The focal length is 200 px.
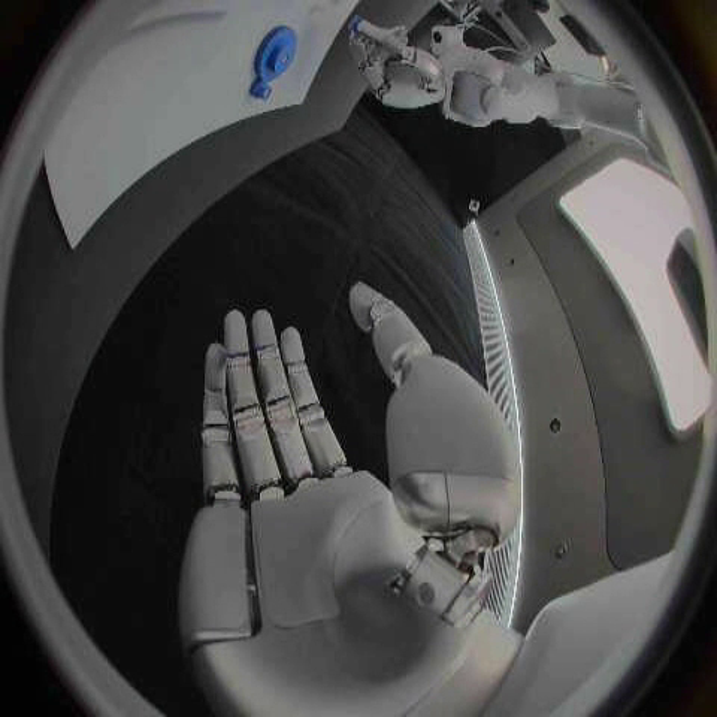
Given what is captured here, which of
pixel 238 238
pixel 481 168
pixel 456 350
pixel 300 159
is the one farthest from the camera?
pixel 481 168

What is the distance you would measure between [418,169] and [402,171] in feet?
2.419

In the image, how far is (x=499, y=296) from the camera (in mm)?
1626

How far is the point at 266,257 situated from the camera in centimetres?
57.7

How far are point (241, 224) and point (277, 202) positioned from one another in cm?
18.9

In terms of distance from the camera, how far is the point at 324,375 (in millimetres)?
582

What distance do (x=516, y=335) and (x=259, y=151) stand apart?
6.186ft

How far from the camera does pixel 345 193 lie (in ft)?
3.107

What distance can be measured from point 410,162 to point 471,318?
5.795 ft

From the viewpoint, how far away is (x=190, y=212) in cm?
20.0

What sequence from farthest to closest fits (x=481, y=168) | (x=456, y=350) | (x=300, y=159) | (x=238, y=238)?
(x=481, y=168), (x=456, y=350), (x=300, y=159), (x=238, y=238)

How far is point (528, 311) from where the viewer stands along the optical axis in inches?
51.26

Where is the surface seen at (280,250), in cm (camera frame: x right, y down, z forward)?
(-24.5, -29.2, 61.5)

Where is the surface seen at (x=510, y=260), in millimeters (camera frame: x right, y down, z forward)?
(1602, -801, 1597)

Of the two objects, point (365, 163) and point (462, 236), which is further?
point (462, 236)

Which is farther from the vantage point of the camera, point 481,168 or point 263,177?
point 481,168

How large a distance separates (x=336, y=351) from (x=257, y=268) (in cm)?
32.5

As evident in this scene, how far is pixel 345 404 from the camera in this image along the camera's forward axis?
596mm

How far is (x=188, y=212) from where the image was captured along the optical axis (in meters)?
0.197

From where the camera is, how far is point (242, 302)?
49.5cm

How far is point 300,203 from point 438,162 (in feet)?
7.708

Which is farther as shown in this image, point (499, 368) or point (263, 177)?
point (499, 368)

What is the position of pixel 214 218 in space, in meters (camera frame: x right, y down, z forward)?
(-0.447, -0.361, 0.499)
